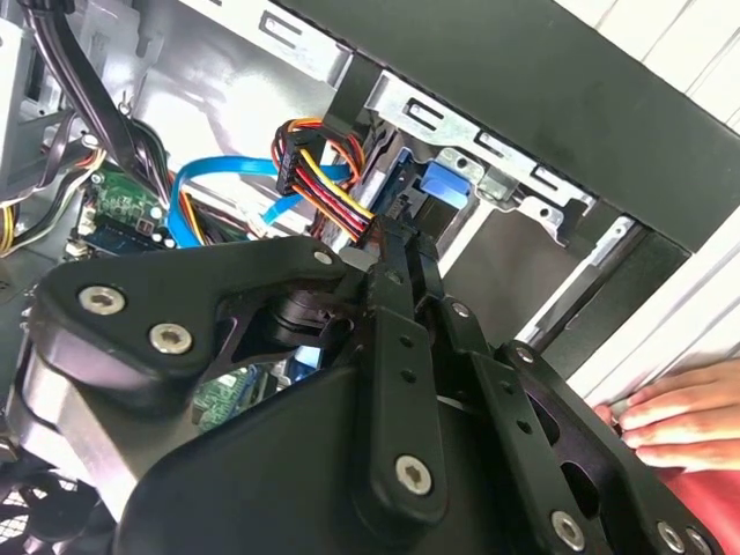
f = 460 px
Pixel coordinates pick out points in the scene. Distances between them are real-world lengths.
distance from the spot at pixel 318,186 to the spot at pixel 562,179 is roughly 84 mm
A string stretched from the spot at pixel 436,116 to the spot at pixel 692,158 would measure 81 mm.
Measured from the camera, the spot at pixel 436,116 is 139 mm away.
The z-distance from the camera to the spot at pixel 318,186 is 168 mm.
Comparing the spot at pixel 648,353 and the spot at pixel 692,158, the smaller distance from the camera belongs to the spot at pixel 692,158.
